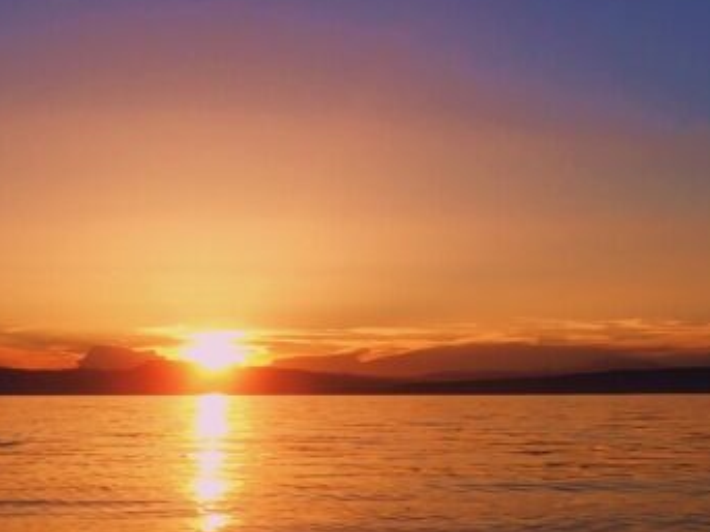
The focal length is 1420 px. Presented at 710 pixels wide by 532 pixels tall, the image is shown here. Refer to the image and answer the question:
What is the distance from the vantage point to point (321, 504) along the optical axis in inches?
1745

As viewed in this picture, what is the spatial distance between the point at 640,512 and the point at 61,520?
16.1 m

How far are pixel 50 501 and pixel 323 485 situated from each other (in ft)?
41.2

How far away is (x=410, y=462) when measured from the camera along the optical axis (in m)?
67.3

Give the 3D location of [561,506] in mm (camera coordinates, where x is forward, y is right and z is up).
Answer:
(42549, 6134, -7162)

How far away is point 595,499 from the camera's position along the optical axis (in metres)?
44.8

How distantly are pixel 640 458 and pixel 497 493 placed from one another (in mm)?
21859

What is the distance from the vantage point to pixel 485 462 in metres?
66.4

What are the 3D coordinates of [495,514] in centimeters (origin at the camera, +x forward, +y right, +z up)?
(4009, 394, -700)

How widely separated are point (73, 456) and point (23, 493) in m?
26.7

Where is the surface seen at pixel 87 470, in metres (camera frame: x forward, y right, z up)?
(61.20, -11.66, -8.96)

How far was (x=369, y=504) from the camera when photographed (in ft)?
145

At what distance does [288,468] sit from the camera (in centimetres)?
6464

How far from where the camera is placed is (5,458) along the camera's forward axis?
70.0m

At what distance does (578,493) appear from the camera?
47.2 m

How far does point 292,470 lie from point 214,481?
8.27 m

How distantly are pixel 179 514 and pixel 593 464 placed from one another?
2791 cm

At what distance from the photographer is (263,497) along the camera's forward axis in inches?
1853
